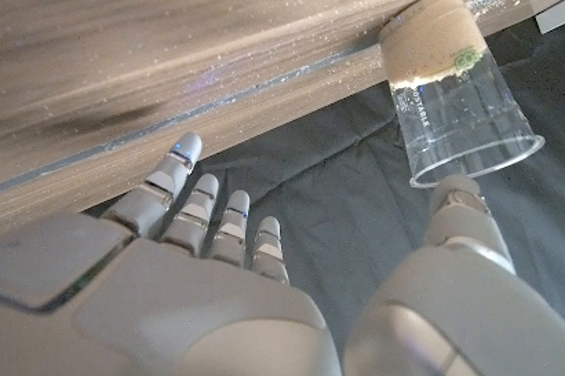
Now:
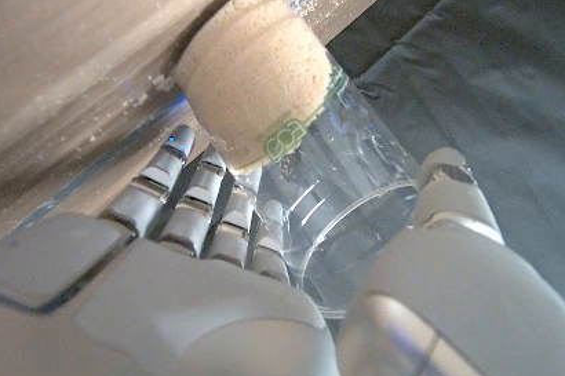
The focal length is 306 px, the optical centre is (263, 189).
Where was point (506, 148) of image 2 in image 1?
[514, 200]
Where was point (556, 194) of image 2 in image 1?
[545, 251]
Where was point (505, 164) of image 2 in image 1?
[511, 213]
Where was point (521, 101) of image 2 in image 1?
[531, 168]
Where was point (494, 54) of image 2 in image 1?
hidden
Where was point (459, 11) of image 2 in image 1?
hidden
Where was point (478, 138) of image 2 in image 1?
[496, 185]
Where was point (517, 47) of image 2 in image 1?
[534, 127]
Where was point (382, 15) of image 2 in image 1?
hidden
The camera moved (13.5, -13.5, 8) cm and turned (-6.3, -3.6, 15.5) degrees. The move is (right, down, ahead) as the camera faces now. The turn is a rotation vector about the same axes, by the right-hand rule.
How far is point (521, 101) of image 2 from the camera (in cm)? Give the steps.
In image 1: (531, 168)
Lens distortion: small, but non-square pixels can throw off triangulation
Depth by eye ≈ 56.1 cm
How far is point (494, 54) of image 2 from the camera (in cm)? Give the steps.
In image 1: hidden, so can't triangulate
Depth by eye ≈ 55.3 cm
